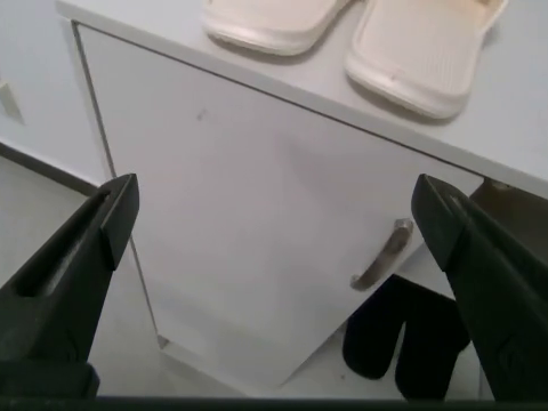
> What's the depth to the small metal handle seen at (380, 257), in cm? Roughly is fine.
31 centimetres
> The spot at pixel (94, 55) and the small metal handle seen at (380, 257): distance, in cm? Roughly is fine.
26 centimetres
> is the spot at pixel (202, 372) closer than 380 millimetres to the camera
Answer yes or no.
No
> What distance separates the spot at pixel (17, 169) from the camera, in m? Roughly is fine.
1.14 metres
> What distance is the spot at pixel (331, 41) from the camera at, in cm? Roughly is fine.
26 centimetres
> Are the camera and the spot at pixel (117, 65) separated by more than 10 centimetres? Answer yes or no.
Yes
